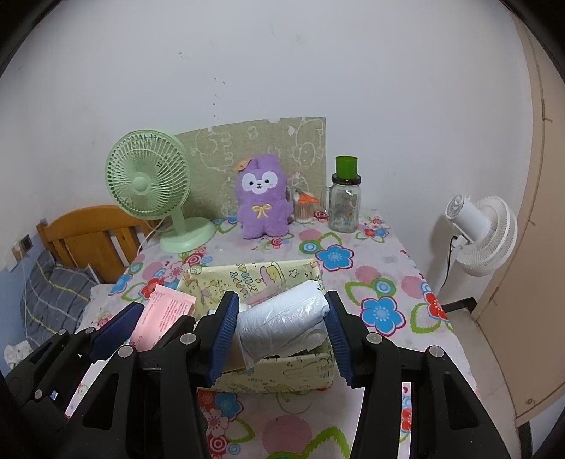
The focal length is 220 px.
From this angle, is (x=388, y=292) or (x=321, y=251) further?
(x=321, y=251)

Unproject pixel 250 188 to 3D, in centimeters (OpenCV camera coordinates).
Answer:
(-7.5, -13.2, 52.3)

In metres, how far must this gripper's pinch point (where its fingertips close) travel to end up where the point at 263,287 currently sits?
0.189

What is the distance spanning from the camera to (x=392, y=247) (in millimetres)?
465

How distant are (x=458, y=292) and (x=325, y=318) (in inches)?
51.80

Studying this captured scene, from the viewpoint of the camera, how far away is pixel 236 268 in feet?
0.982

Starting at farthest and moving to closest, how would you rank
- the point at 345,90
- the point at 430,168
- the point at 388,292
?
the point at 430,168, the point at 345,90, the point at 388,292

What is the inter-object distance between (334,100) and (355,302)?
0.505m

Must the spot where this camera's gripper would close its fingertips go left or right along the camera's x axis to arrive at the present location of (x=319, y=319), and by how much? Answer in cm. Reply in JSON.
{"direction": "right", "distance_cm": 1.9}

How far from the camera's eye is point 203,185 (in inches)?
24.30

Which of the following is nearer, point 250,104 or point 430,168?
point 250,104

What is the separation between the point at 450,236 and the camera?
69.9 cm

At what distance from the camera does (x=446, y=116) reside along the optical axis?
1.521 ft

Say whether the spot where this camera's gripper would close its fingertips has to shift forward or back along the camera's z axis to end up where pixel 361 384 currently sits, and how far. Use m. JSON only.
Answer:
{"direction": "back", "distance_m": 0.066}

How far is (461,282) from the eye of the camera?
87.2cm

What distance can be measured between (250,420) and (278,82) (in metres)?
0.688

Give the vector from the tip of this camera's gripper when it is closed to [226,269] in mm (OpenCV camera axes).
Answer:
(-77, 2, 170)

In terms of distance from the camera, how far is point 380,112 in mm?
491

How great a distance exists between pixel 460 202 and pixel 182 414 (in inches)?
29.22

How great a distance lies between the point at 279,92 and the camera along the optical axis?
0.476 metres

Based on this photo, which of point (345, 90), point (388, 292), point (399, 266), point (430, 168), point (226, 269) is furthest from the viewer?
point (430, 168)

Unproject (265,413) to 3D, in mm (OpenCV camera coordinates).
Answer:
(-18, 210, 206)

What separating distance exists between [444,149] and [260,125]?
0.600 m

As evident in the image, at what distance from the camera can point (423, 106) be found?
0.460 metres

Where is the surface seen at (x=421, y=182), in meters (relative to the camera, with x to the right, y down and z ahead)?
(0.467, -0.197, 0.596)

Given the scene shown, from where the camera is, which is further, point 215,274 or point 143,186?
point 143,186

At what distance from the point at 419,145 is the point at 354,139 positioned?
0.750ft
